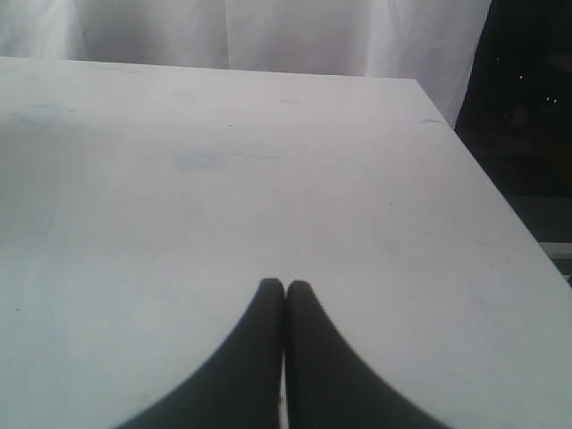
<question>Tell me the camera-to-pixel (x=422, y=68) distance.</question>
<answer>Relative to the camera, pixel (x=422, y=68) sits at a depth of 0.766m.</answer>
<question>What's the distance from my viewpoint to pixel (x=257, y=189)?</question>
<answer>Pixel (x=257, y=189) appears at a camera distance of 0.433m.</answer>
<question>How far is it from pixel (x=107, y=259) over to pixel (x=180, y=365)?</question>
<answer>Pixel (x=107, y=259) and pixel (x=180, y=365) sit about 0.118m from each other.</answer>
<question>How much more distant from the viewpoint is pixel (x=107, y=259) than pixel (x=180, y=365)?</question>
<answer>Pixel (x=107, y=259) is more remote from the camera than pixel (x=180, y=365) by 0.074m.</answer>
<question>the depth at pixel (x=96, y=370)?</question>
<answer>Pixel (x=96, y=370) sits 0.270m from the camera.</answer>
